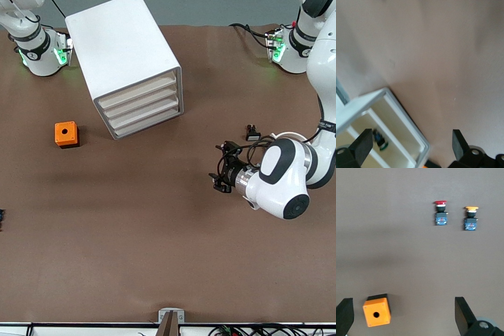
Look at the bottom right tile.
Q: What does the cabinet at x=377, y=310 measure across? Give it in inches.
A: ~3.2 inches.
